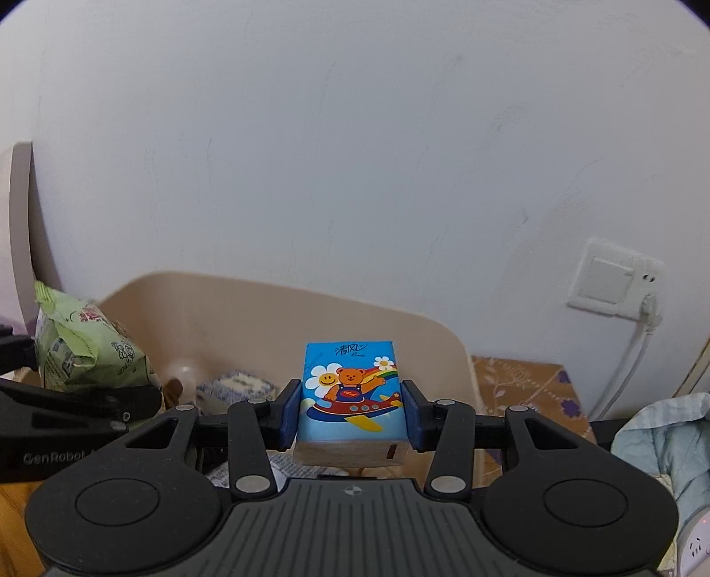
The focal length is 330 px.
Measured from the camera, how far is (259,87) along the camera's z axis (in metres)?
0.251

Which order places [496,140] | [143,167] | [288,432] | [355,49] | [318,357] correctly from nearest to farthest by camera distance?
[288,432], [318,357], [355,49], [496,140], [143,167]

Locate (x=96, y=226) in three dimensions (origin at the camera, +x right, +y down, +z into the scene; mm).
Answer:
(-364, -120, 346)

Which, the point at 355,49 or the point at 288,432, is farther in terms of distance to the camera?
the point at 355,49

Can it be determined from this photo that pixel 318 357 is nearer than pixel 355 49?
Yes

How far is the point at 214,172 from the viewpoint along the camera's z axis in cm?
30.3

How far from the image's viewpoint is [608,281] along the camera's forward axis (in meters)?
0.318

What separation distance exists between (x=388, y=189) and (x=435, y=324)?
14.2 centimetres

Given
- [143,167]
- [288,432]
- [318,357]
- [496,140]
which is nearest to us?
[288,432]

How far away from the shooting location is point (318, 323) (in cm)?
27.2

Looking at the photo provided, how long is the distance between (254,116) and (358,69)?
10.8 centimetres

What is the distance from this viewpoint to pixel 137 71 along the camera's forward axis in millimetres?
230

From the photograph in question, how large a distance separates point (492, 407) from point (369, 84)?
349 mm

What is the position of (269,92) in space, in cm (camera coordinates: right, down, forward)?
(-8.2, -20.7, 25.4)

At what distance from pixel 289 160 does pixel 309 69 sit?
0.303 ft

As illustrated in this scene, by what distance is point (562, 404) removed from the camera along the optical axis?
33.4 centimetres

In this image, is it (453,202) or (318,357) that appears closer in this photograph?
(318,357)

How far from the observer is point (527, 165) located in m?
0.268

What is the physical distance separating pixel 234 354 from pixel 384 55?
317 millimetres

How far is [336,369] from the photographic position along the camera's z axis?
138mm

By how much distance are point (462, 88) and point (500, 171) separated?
0.291 feet

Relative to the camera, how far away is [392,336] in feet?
0.860

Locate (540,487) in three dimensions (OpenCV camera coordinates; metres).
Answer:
(0.036, 0.035, 0.051)
